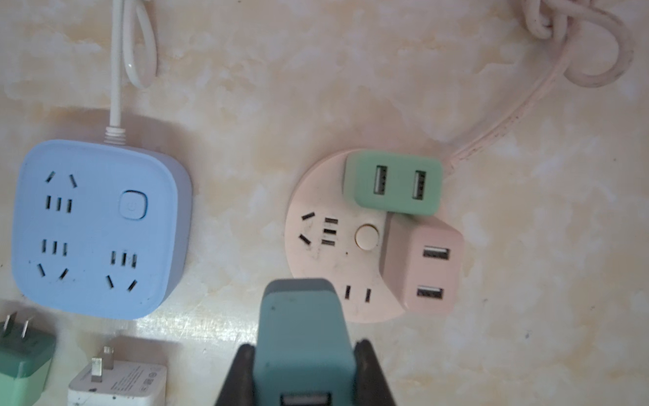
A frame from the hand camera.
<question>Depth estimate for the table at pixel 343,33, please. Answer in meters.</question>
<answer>approx. 0.21 meters</answer>
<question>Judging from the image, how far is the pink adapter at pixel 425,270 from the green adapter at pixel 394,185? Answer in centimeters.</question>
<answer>approx. 4 centimeters</answer>
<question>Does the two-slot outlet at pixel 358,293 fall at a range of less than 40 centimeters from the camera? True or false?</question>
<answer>true</answer>
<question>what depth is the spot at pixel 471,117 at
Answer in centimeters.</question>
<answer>approx. 23 centimeters</answer>
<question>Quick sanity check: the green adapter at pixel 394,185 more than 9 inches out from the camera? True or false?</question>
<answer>false</answer>
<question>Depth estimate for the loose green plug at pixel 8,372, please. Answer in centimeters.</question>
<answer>approx. 20 centimeters</answer>
